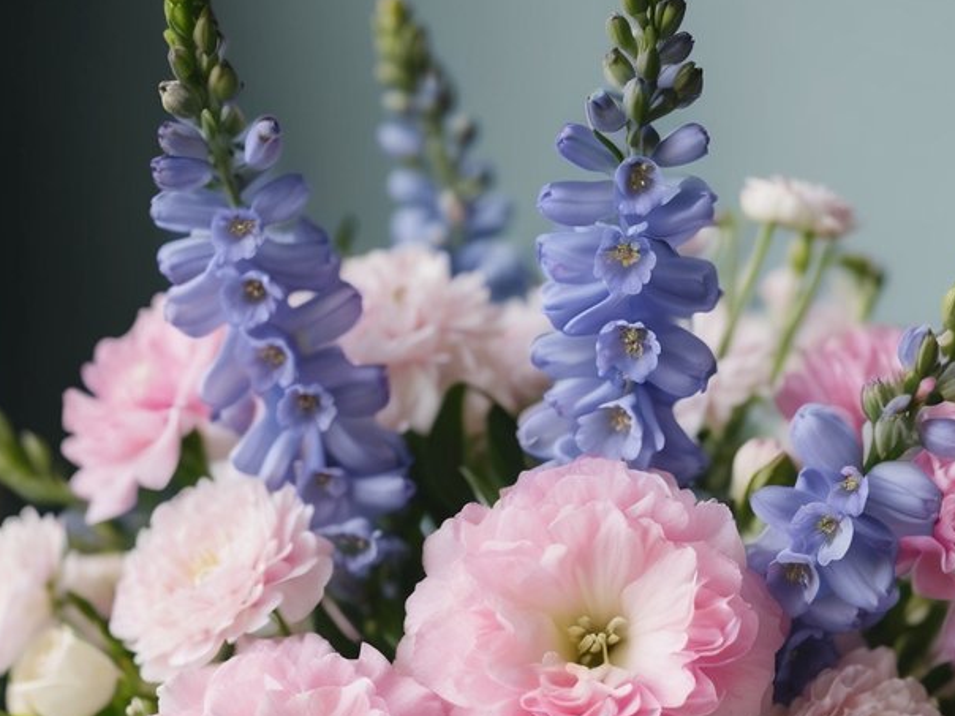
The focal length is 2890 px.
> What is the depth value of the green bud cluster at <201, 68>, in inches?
23.5 inches
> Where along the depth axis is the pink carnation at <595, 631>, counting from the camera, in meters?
0.588 meters
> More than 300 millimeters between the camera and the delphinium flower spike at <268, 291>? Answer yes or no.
Yes
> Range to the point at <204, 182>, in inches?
24.2 inches
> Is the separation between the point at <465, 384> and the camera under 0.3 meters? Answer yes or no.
No
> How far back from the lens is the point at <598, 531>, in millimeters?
577 millimeters
